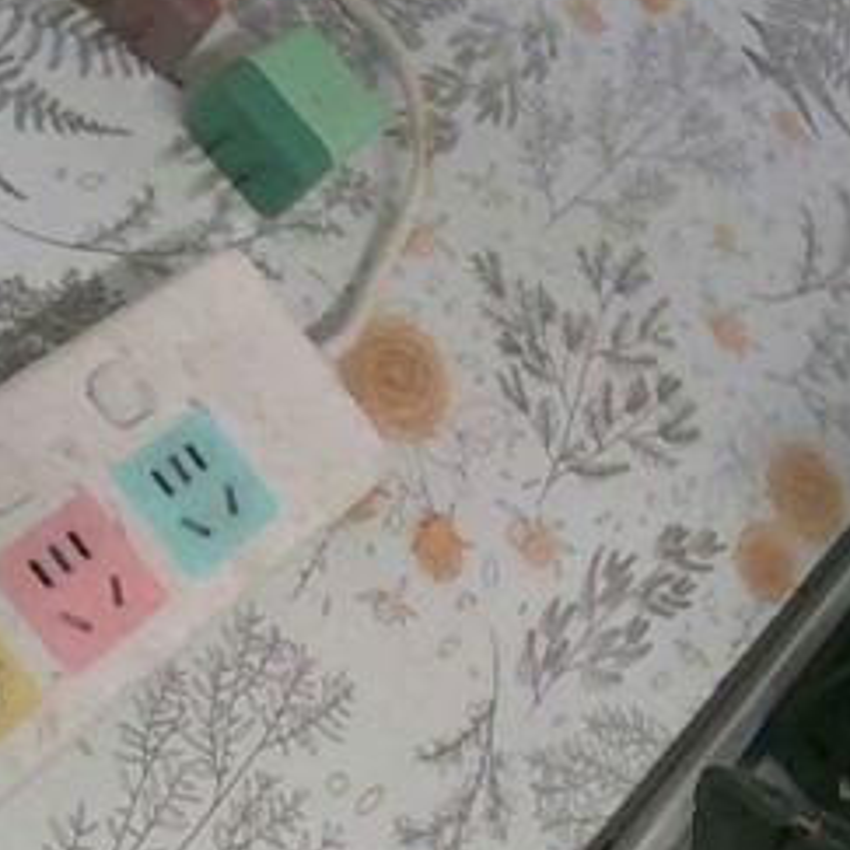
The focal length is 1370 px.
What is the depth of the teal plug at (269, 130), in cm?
41.7
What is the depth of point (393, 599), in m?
0.407
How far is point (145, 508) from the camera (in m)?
0.341
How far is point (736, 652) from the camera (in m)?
0.469
